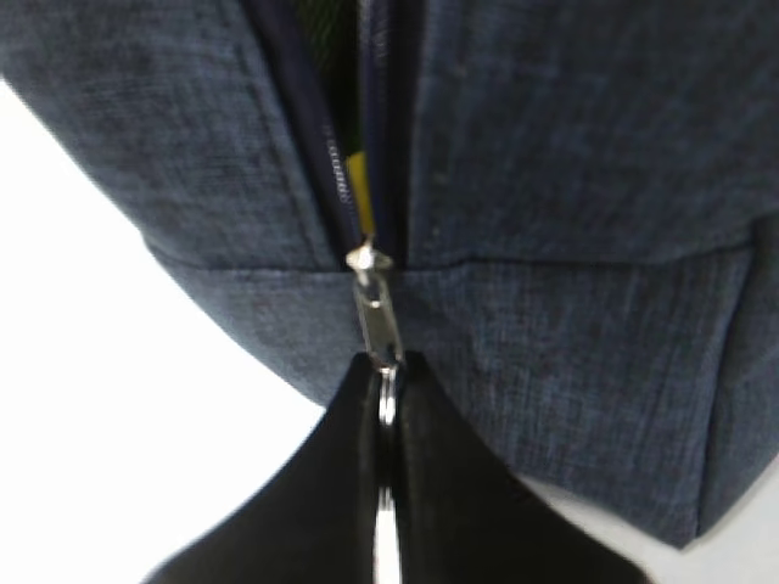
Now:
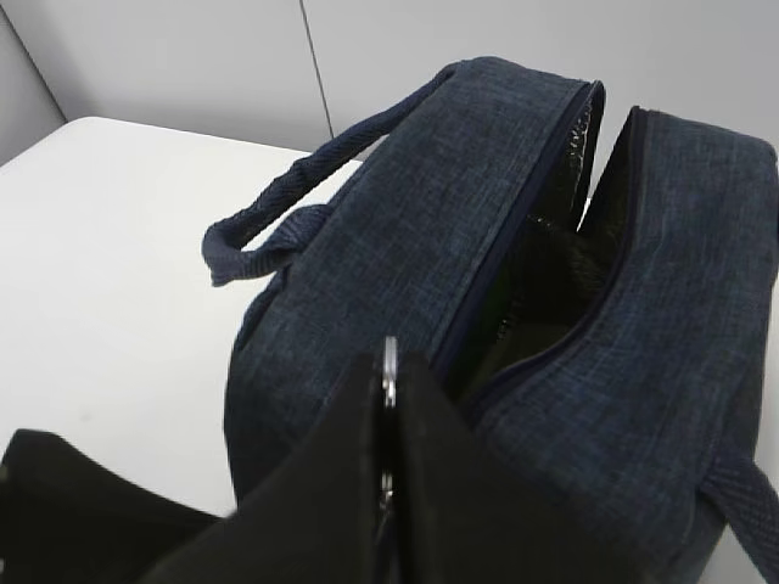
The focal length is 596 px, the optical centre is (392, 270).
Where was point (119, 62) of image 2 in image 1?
out of view
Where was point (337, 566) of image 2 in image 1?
on the gripper
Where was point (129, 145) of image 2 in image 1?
out of view
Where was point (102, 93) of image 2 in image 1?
out of view
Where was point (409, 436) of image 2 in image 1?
on the gripper
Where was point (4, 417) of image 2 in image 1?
out of view
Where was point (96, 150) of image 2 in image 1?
out of view
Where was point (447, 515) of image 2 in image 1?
on the gripper
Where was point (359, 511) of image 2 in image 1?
on the gripper
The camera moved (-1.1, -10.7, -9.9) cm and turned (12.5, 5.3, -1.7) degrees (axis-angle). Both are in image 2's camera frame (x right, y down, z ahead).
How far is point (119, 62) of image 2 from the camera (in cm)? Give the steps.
In image 1: out of view, so can't triangulate
Depth ≈ 69.5 cm
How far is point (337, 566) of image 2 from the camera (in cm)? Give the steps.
In image 1: it moves with the camera, so can't triangulate
Depth ≈ 5.8 cm
